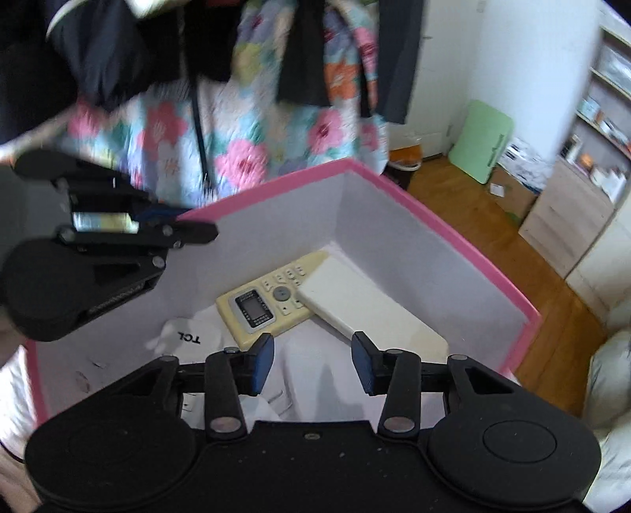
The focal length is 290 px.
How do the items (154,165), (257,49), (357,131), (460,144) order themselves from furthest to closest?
(460,144)
(357,131)
(154,165)
(257,49)

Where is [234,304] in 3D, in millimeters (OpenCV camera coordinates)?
(-70, 27, 250)

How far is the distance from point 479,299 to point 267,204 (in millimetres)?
178

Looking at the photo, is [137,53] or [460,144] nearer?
[137,53]

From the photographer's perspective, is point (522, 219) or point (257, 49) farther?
point (522, 219)

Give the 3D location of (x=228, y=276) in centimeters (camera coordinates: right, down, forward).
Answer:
(-7.6, 0.3, 25.1)

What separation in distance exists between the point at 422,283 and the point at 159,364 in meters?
0.211

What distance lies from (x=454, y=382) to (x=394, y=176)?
5.031ft

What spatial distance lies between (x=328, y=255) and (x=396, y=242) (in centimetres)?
7.6

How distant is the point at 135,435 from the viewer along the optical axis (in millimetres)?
47

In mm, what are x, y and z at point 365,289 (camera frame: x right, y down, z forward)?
(44, 14, 254)

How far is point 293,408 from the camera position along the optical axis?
0.207 meters

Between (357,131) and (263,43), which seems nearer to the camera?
(263,43)

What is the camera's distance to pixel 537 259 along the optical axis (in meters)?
1.431

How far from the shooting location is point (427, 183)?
1789 millimetres

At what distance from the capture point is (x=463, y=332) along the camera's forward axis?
0.711ft

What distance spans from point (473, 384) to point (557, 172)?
184.0 centimetres

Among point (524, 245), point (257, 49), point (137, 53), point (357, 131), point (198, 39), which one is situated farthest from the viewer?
point (524, 245)

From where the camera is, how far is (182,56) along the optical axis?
1.217ft

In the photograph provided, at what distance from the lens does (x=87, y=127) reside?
1.553ft

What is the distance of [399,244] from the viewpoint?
0.793ft

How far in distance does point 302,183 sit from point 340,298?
0.101 m

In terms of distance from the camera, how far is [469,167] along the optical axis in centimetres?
193.7
